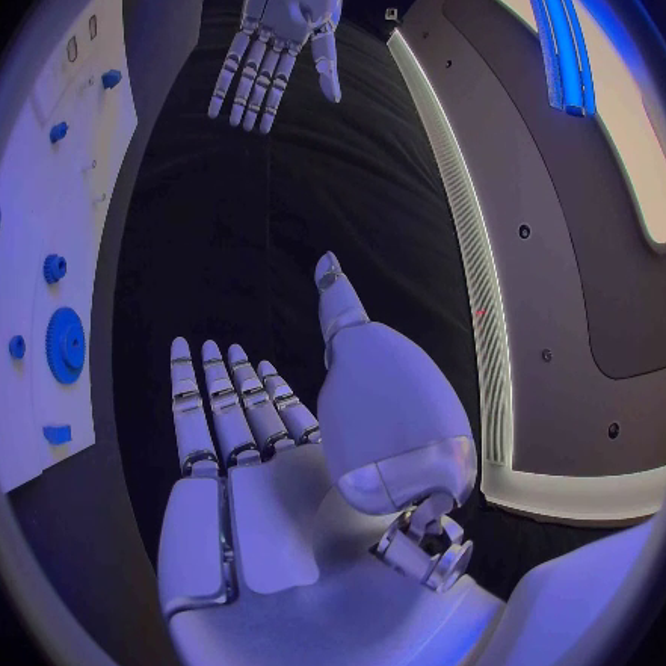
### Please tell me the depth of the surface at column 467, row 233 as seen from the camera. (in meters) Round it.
Approximately 1.17 meters.

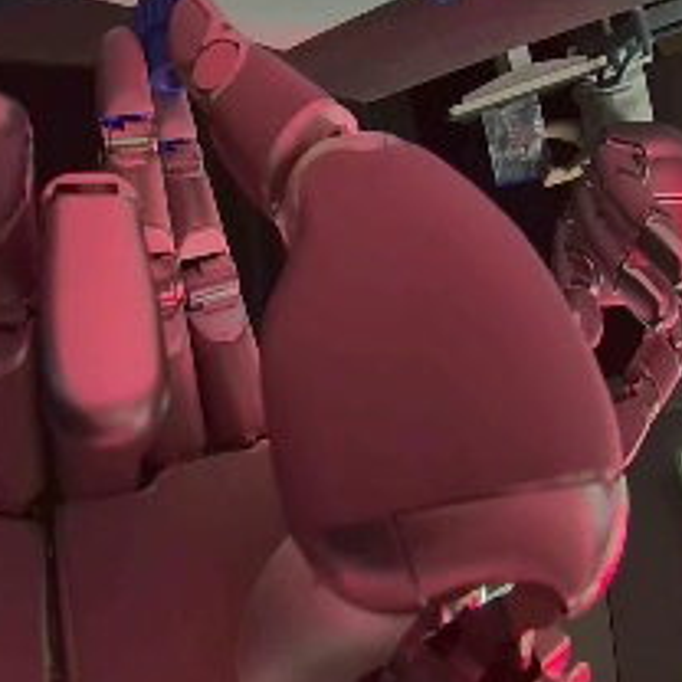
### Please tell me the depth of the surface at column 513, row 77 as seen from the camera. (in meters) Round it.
Approximately 1.35 meters.

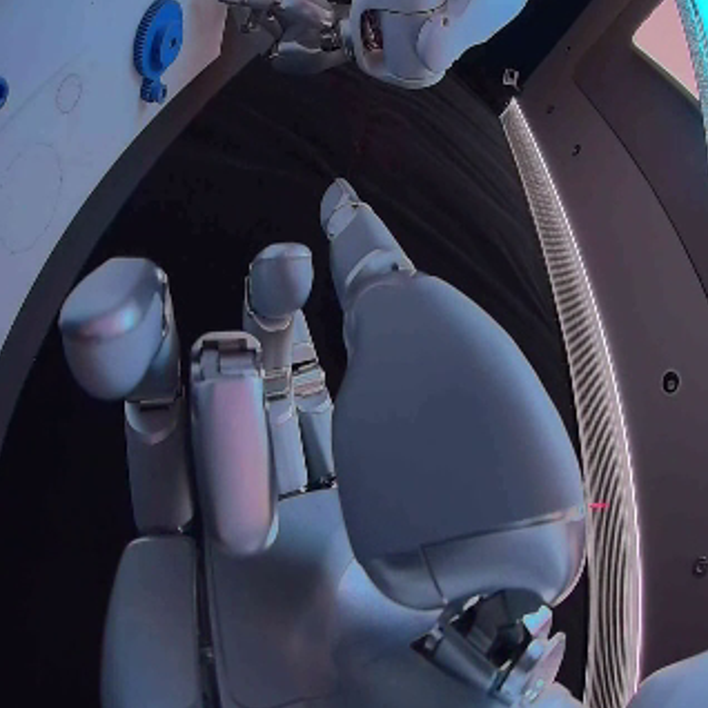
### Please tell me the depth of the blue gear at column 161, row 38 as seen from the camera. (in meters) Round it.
Approximately 0.16 meters.

